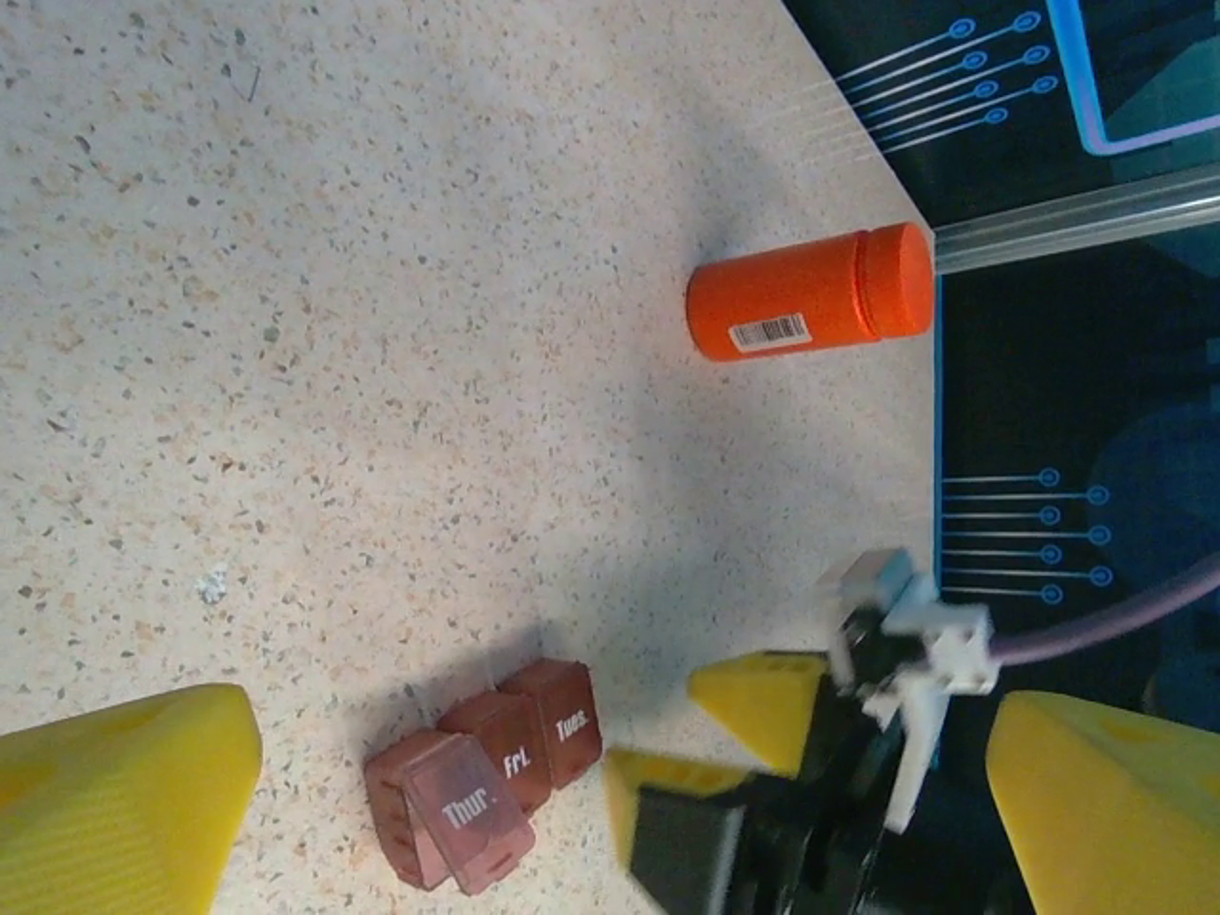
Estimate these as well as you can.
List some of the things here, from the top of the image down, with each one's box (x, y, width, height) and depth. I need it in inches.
orange bottle: [686, 223, 248, 139], 12.7 in
brown pill organizer: [364, 660, 238, 234], 8.4 in

